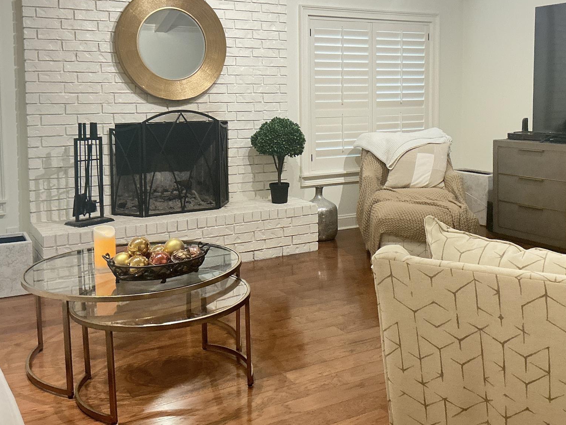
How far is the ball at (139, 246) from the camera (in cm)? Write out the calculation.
Edges: (127, 246), (149, 246)
Physical span ≈ 10.4 cm
Span in pixels = 149 - 127 = 22 px
Focal length ≈ 620 px
Distance = focal length · physical span / span in pixels = 620 · 10.4 / 22 = 293.1 cm
